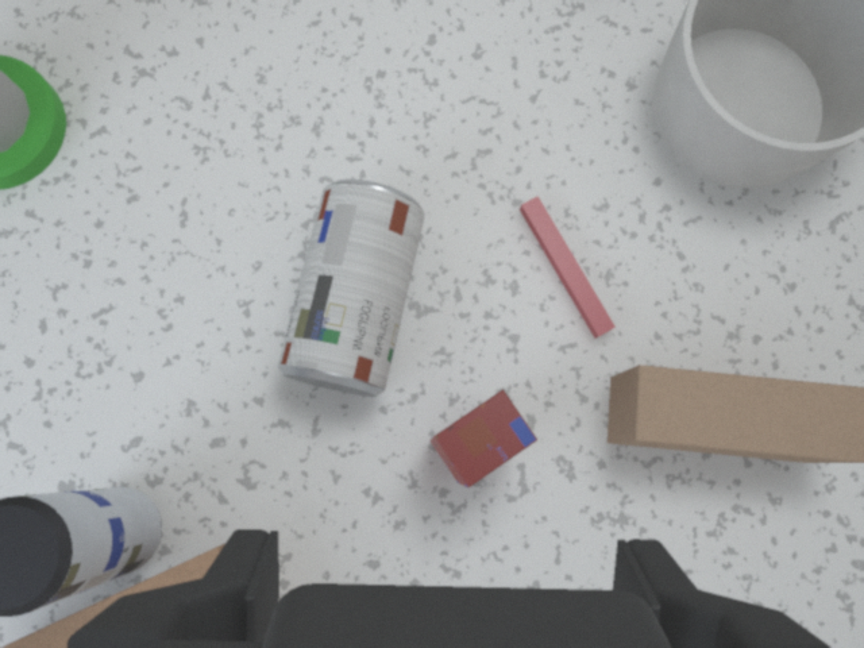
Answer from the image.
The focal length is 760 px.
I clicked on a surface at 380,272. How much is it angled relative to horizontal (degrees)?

30

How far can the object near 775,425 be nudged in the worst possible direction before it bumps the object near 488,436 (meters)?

0.060

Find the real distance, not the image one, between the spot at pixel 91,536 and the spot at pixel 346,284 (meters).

0.184

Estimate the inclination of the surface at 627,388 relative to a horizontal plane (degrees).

90

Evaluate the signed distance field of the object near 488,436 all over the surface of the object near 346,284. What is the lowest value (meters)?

0.040

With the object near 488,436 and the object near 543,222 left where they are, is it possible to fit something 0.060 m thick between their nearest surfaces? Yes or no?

Yes

